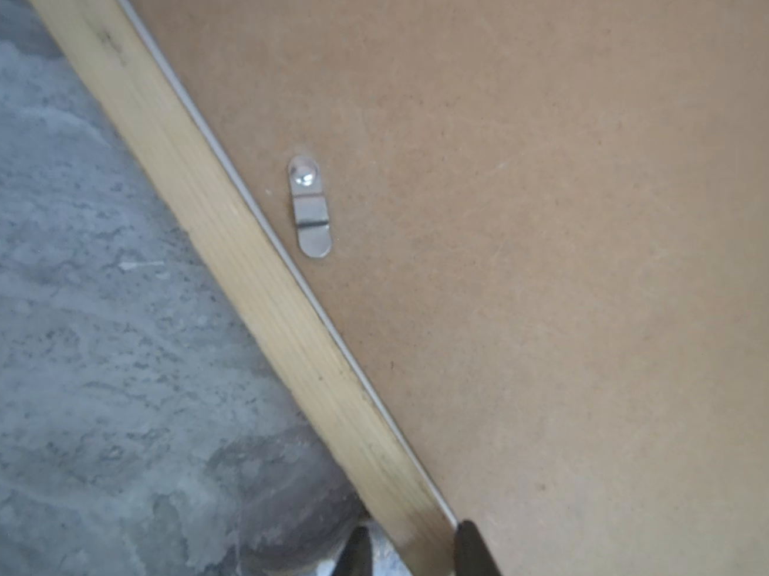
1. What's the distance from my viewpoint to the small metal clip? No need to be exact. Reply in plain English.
10cm from the camera.
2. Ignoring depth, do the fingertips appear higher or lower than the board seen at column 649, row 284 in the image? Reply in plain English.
The fingertips are lower in the image.
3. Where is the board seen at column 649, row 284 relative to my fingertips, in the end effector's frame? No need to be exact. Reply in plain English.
The TCP reaches the board seen at column 649, row 284 after a tool-frame translation of 7cm to the right, 4cm up and 5cm forward.
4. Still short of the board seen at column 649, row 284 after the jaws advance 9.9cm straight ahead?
No
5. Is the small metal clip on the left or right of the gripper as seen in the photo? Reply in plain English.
I'm going with left.
